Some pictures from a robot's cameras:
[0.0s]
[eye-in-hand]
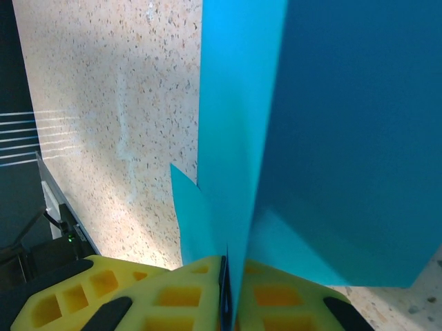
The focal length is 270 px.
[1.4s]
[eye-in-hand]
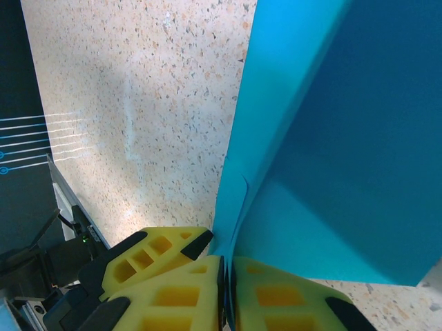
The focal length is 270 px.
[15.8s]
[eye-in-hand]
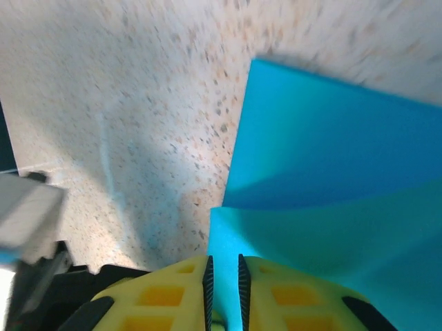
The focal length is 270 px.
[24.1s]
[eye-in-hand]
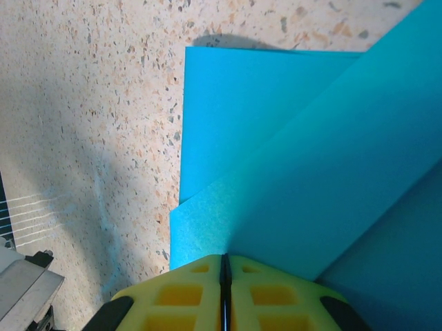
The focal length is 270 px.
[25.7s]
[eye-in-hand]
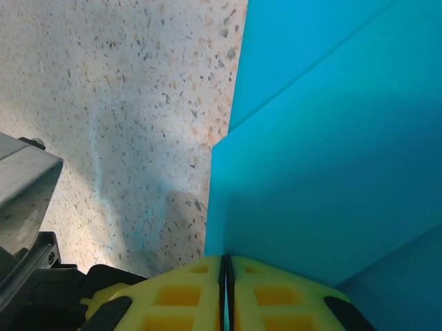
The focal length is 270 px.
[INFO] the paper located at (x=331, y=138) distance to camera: 6 centimeters
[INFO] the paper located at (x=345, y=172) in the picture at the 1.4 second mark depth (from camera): 10 centimeters
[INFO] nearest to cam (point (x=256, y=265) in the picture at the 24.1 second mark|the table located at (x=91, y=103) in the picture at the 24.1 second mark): Point (x=256, y=265) in the picture at the 24.1 second mark
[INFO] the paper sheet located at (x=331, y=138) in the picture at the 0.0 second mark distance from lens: 9 centimeters
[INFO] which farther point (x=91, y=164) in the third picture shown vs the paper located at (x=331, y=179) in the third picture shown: Point (x=91, y=164) in the third picture shown
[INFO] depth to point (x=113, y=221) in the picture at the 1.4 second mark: 34 centimeters
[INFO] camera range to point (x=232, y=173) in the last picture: 8 centimeters
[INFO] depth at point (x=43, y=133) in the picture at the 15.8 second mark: 32 centimeters
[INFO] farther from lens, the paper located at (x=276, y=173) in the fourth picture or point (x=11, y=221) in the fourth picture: Point (x=11, y=221) in the fourth picture
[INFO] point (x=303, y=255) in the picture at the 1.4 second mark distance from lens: 12 centimeters
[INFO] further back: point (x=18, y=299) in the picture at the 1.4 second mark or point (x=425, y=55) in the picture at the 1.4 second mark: Point (x=18, y=299) in the picture at the 1.4 second mark
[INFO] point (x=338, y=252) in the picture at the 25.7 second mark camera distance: 6 centimeters
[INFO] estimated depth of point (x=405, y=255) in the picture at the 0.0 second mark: 8 centimeters
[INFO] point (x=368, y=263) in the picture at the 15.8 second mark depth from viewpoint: 8 centimeters
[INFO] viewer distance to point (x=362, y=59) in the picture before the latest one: 5 centimeters
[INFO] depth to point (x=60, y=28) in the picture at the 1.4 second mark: 31 centimeters
